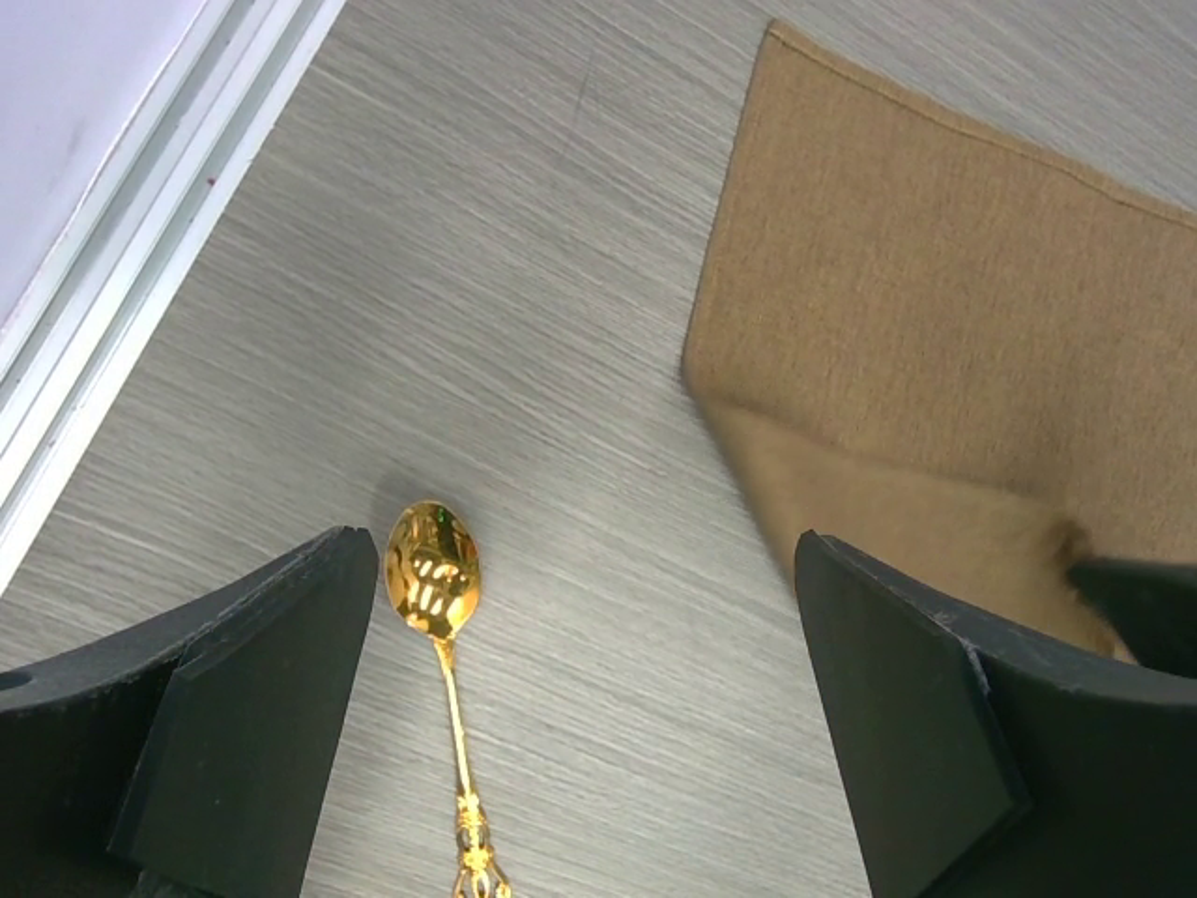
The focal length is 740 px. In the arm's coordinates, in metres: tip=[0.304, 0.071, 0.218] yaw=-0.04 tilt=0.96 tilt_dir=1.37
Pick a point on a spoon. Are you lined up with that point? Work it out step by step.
Spoon: at (434, 575)
Going straight down, the gripper lands at: (494, 519)
Gap right in the picture ≈ -0.028 m
Gap up in the picture ≈ -0.021 m
Picture right, in the arm's axes = (cos(yaw), sin(yaw)) = (cos(-0.04), sin(-0.04)) = (0.999, -0.040)
Picture up, in the arm's axes = (-sin(yaw), cos(yaw)) = (0.040, 0.999)
Move = gap right × picture right + gap up × picture up = -0.028 × (0.999, -0.040) + (-0.021) × (0.040, 0.999) = (-0.029, -0.020) m
Target = tip + move = (0.304, 0.071) + (-0.029, -0.020) = (0.275, 0.051) m
Length of the move = √((-0.029)² + (-0.020)²) = 0.035 m
Lined up (within 0.02 m)? 0.035 ≥ 0.02, so no
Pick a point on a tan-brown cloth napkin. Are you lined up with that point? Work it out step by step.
Tan-brown cloth napkin: at (941, 360)
Going straight down, the gripper lands at: (494, 519)
Gap right in the picture ≈ 0.242 m
Gap up in the picture ≈ 0.085 m
Picture right, in the arm's axes = (cos(yaw), sin(yaw)) = (cos(-0.04), sin(-0.04)) = (0.999, -0.040)
Picture up, in the arm's axes = (-sin(yaw), cos(yaw)) = (0.040, 0.999)
Move = gap right × picture right + gap up × picture up = 0.242 × (0.999, -0.040) + 0.085 × (0.040, 0.999) = (0.245, 0.075) m
Target = tip + move = (0.304, 0.071) + (0.245, 0.075) = (0.549, 0.146) m
Length of the move = √(0.245² + 0.075²) = 0.256 m
Lined up (within 0.02 m)? 0.256 ≥ 0.02, so no
